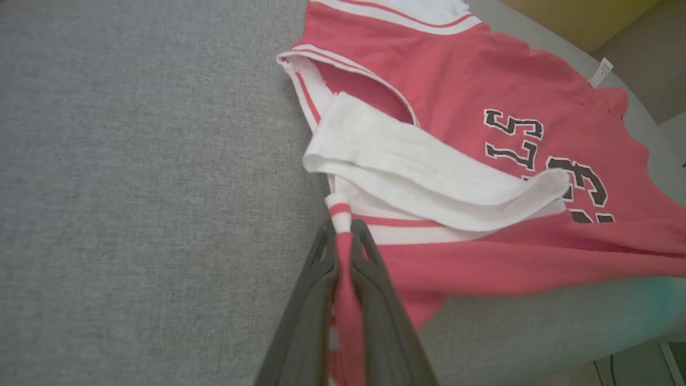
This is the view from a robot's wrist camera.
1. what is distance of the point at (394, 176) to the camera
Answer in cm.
12.9
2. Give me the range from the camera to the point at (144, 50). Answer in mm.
133
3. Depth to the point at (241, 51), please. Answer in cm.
15.4
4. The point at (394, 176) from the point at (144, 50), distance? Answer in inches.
5.8
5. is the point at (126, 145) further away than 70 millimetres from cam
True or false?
True.
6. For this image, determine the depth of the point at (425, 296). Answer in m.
0.131
